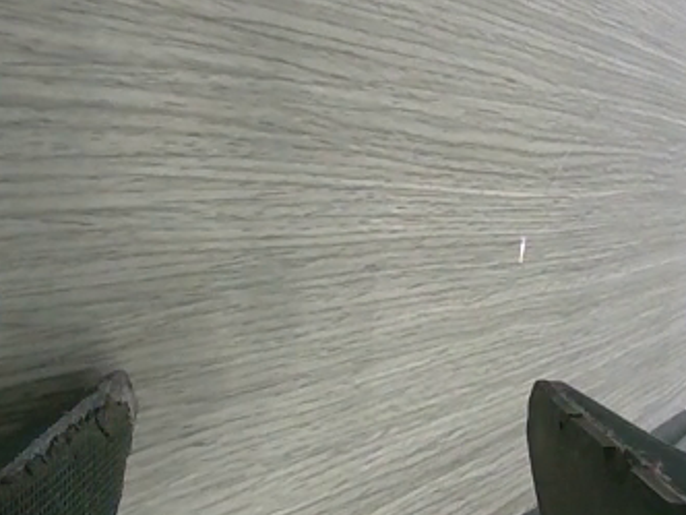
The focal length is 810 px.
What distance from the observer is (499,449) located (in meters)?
0.269

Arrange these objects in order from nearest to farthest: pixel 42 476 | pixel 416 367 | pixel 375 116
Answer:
pixel 42 476
pixel 375 116
pixel 416 367

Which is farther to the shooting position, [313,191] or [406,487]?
[406,487]

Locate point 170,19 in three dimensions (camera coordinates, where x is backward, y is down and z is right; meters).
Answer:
(-0.156, -0.045, -0.033)

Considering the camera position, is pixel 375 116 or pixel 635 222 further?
pixel 635 222

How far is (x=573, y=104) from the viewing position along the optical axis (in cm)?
30.2

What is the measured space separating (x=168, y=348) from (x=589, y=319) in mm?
215

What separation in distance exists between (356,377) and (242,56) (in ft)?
0.275

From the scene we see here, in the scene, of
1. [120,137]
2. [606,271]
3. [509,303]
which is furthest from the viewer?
[606,271]

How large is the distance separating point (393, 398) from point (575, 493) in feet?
0.338

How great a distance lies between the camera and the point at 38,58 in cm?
13.5

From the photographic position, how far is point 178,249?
0.523ft

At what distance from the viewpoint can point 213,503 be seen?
169 mm

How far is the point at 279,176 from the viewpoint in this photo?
0.596 feet

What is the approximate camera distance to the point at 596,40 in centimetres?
31.6

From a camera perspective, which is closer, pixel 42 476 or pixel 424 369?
pixel 42 476

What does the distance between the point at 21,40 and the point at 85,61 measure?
0.47 inches

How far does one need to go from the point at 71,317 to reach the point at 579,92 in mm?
226

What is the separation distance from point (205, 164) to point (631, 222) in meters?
0.249

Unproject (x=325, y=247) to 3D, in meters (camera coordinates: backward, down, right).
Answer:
(-0.195, -0.002, -0.004)

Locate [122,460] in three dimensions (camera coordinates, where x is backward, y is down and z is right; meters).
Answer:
(-0.145, 0.037, -0.040)

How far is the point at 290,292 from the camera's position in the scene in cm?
18.5

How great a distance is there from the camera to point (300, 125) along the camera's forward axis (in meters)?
0.186
